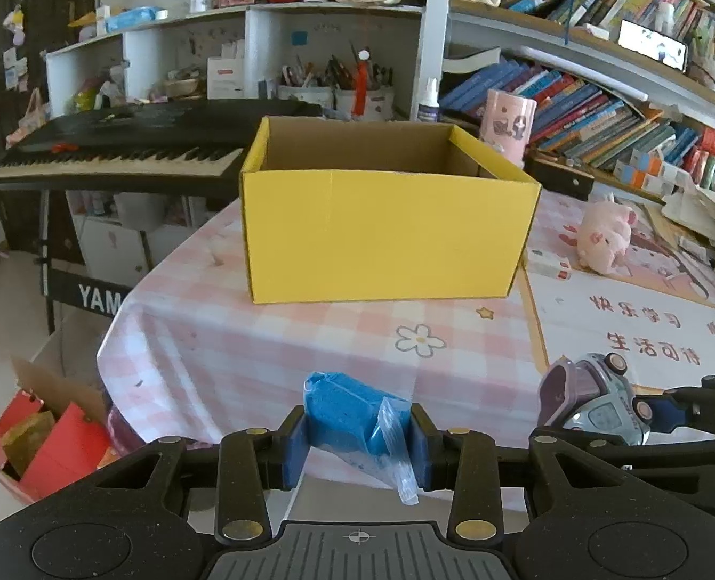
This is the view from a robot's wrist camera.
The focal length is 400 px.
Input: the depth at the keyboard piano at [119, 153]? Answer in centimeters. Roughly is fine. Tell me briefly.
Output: 66 cm or so.
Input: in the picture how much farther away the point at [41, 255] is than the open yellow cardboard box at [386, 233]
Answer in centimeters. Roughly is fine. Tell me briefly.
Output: Approximately 65 cm.
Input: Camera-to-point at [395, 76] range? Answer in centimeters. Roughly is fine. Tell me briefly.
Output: Around 92 cm.
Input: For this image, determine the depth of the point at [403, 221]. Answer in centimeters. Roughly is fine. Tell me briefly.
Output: Somewhere near 30 cm.
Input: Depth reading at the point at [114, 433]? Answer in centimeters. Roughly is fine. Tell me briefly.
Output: The camera is 64 cm from the point at [114, 433].
